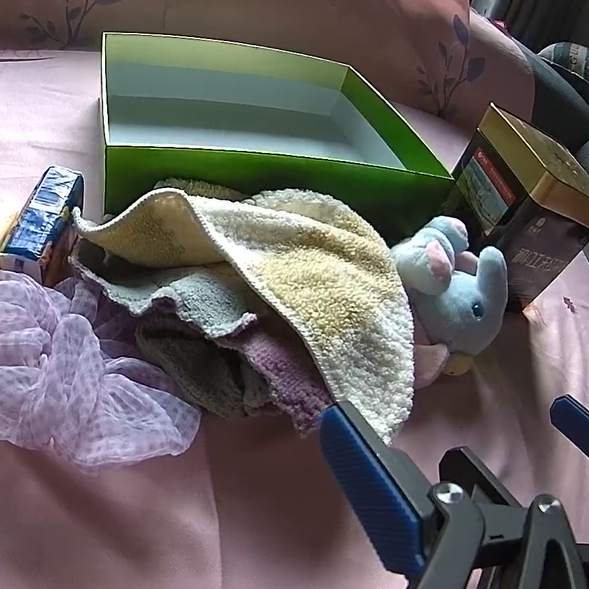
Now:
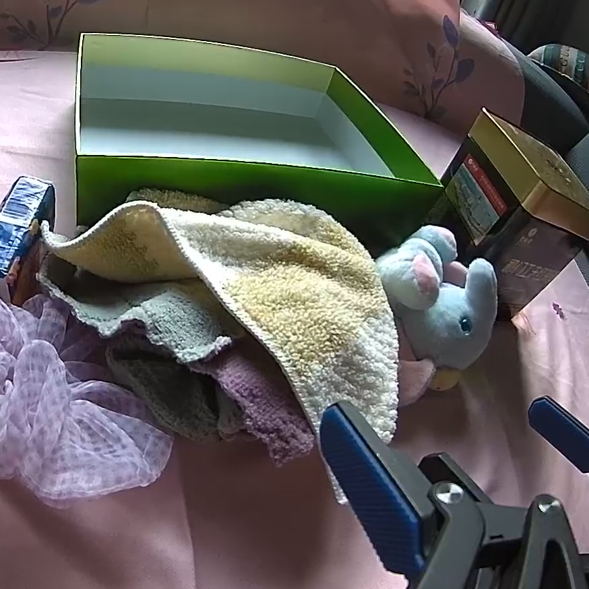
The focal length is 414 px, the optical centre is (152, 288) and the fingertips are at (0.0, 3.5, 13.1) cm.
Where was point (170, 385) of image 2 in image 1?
[198, 362]
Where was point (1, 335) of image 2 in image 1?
[36, 313]
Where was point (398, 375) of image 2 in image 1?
[414, 355]
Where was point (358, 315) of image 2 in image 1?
[375, 296]
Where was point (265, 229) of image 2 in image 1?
[286, 215]
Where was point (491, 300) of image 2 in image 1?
[502, 287]
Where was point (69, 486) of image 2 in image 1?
[105, 453]
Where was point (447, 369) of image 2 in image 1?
[460, 354]
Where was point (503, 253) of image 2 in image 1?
[512, 242]
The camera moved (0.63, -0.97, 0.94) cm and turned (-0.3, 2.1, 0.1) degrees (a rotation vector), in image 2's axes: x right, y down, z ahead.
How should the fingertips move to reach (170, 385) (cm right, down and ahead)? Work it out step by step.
In image 1: (198, 362)
Lens distortion: small
Corrected for the turn = (198, 362) rotated by (0.3, -2.1, -0.1) degrees = (183, 359)
Parallax in y = 359 - 385 = -26 px
Pixels from centre = 359 - 288 = 71 px
Depth = (focal length × move down - pixels from centre × move ahead) / parallax = (414 × (-0.97) - 71 × 0.94) / (-26) = (-401.58 - 66.74) / (-26) = -468.32 / (-26) = 18.0 cm
Right of the camera = (x - centre x) × depth / focal length = (170 - 152) × 18.0 / 414 = 0.8 cm
Down from the camera = (y - centre y) × depth / focal length = (385 - 288) × 18.0 / 414 = 4.2 cm
From the fingertips = (right, down, depth) - fingertips = (0.8, 4.2, 18.0) - (0.0, 3.5, 13.1) = (0.8, 0.7, 4.9) cm
Would closing now pinch that exact spot? no
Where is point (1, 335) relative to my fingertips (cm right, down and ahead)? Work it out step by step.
In image 1: (36, 313)
Lens distortion: small
Corrected for the turn = (36, 313) rotated by (0.3, -2.1, -0.1) degrees = (20, 311)
Parallax in y = 311 - 335 = -24 px
Pixels from centre = 311 - 288 = 23 px
Depth = (focal length × move down - pixels from centre × move ahead) / parallax = (414 × (-0.97) - 23 × 0.94) / (-24) = (-401.58 - 21.62) / (-24) = -423.2 / (-24) = 17.6 cm
Right of the camera ≈ -6.8 cm
Down from the camera ≈ 2.1 cm
From the fingertips = (right, down, depth) - fingertips = (-6.8, 2.1, 17.6) - (0.0, 3.5, 13.1) = (-6.8, -1.4, 4.5) cm
Would closing now pinch that exact spot? no
